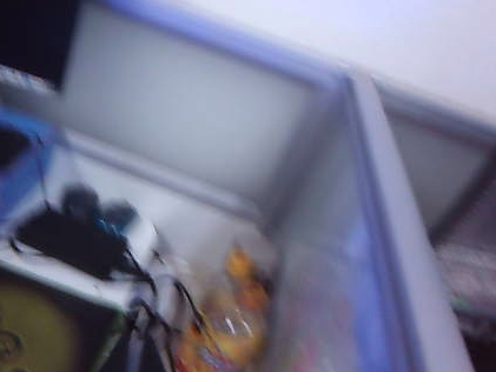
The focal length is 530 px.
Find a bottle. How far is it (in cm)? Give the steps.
Pixel: (220, 343)
Edges: (197, 321), (257, 355)
Apparent size = √((257 − 197)² + (355 − 321)²) = 69 px
True size ≈ 9.2 cm
Depth = focal length × true size ÷ apparent size = 530 × 9.2 ÷ 69 = 70.7 cm
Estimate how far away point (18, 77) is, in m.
0.81
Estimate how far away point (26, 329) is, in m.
0.68
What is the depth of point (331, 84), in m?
0.78
